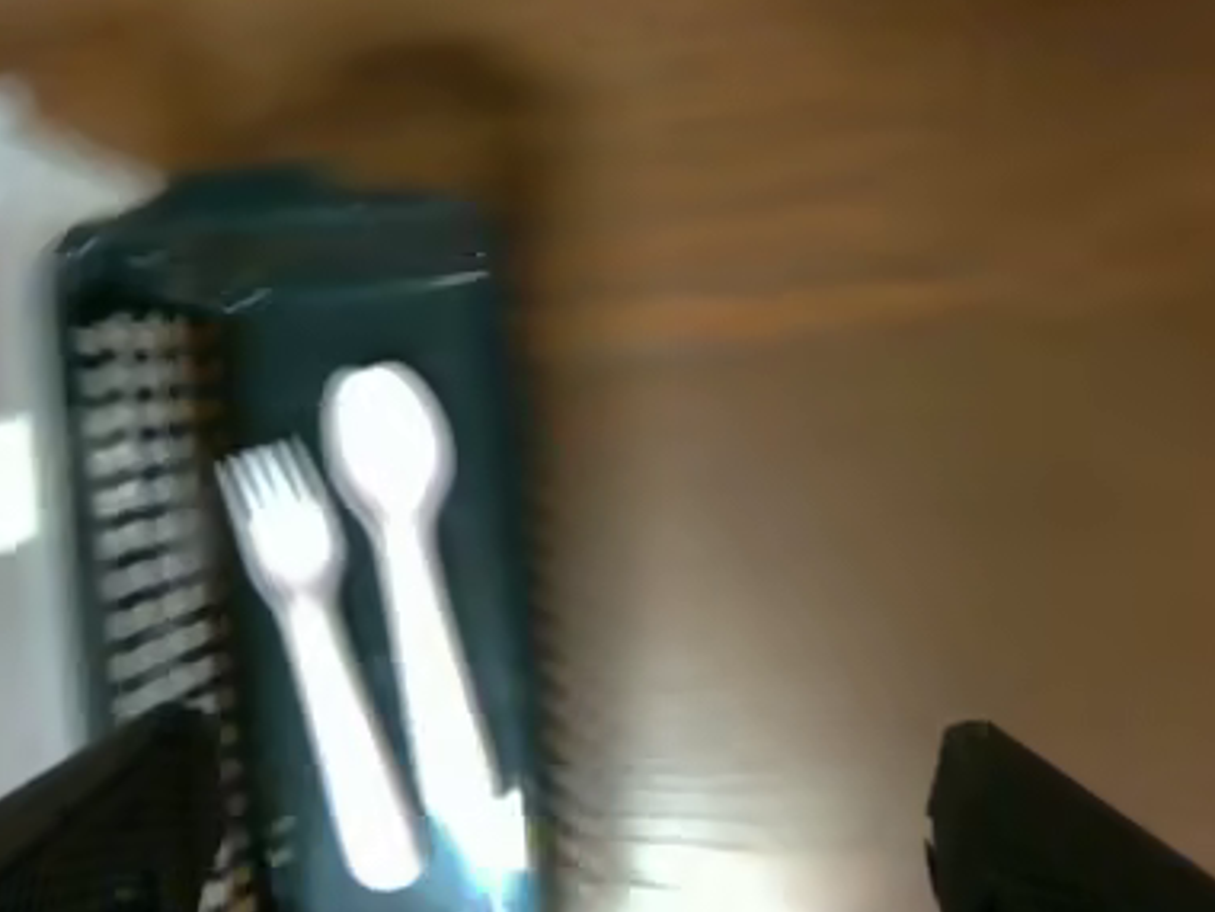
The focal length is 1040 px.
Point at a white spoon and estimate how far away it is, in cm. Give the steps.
Pixel: (382, 414)
Edges: (368, 366), (494, 872)
Apparent span = √((494 − 368)² + (872 − 366)²) = 521 px
Actual span ≈ 17.9 cm
Depth = focal length × actual span ÷ apparent span = 1040 × 17.9 ÷ 521 = 35.7 cm
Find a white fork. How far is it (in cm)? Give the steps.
Pixel: (292, 545)
Edges: (262, 450), (395, 888)
Apparent span = √((395 − 262)² + (888 − 450)²) = 458 px
Actual span ≈ 15.9 cm
Depth = focal length × actual span ÷ apparent span = 1040 × 15.9 ÷ 458 = 36.1 cm
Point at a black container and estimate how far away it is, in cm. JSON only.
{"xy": [270, 280], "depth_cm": 34.7}
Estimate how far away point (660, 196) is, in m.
0.343
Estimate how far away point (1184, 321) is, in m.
0.319
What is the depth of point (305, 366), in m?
0.361
